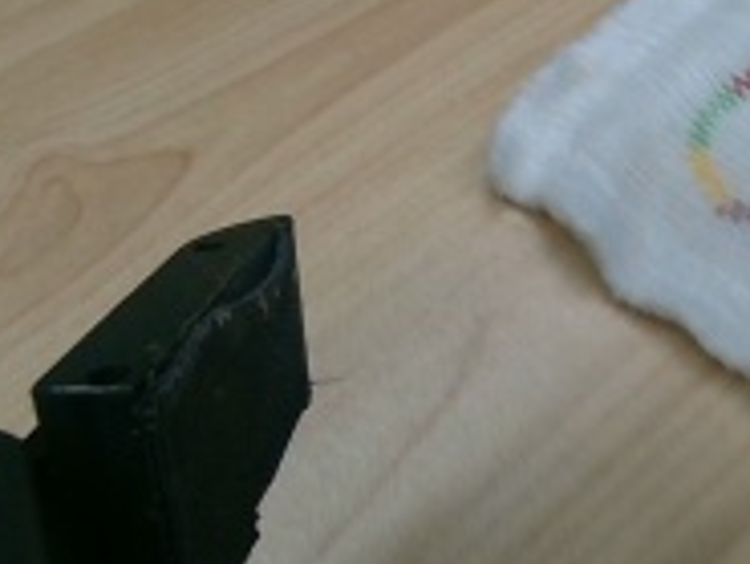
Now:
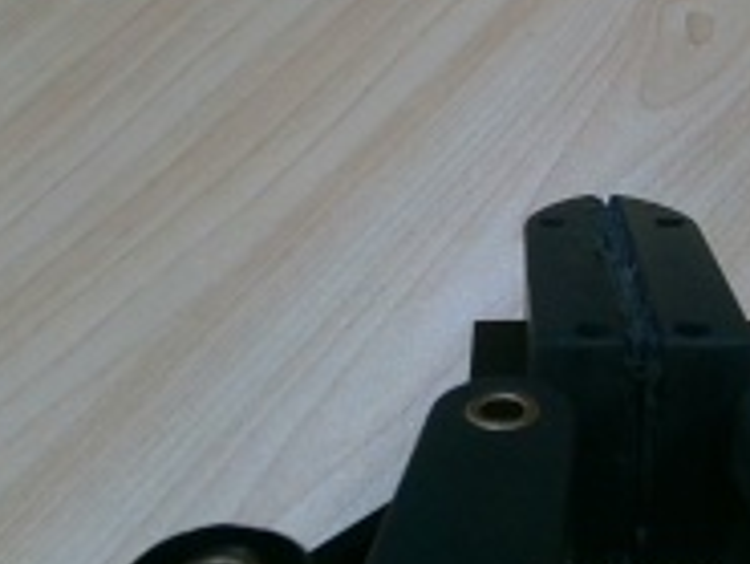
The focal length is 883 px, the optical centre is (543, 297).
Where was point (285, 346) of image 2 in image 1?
out of view
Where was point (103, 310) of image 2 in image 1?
out of view
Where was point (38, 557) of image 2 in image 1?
out of view
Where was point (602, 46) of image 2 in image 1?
out of view
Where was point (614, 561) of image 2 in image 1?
on the gripper
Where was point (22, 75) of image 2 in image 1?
out of view
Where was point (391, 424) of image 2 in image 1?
out of view
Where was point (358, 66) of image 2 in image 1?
out of view
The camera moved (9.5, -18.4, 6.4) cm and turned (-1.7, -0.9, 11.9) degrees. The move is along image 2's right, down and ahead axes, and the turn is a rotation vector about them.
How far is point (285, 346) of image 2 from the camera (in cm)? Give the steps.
In image 1: out of view, so can't triangulate
Depth by eye ~ 16.3 cm
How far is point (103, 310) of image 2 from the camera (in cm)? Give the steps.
In image 1: out of view, so can't triangulate
Depth by eye ~ 17.2 cm
